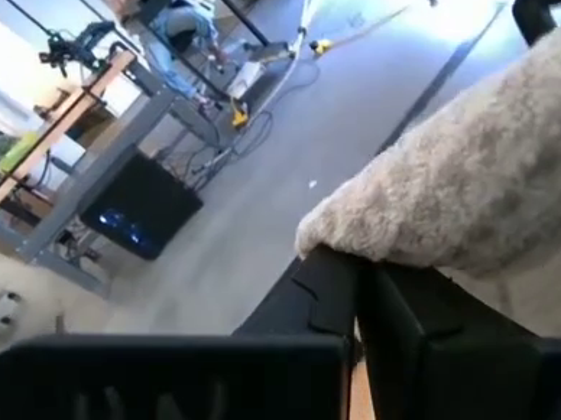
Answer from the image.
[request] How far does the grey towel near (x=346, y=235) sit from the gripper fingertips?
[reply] The Euclidean distance from the gripper fingertips to the grey towel near (x=346, y=235) is 23 mm.
